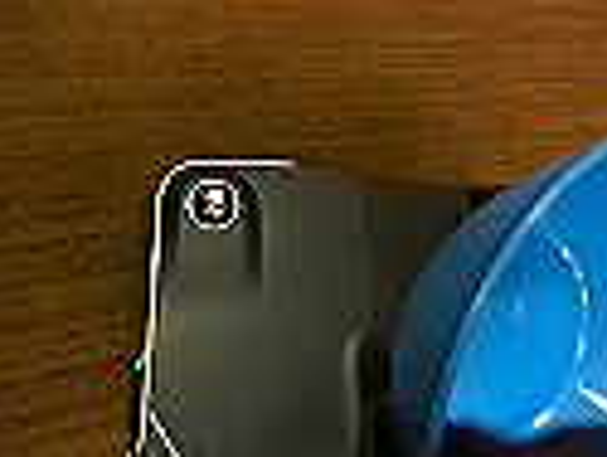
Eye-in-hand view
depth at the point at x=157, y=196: 49.5 centimetres
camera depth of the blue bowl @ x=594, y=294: 17.6 centimetres
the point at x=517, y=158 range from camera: 89.0 centimetres
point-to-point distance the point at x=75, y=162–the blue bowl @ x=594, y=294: 59.3 centimetres
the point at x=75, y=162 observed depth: 58.4 centimetres
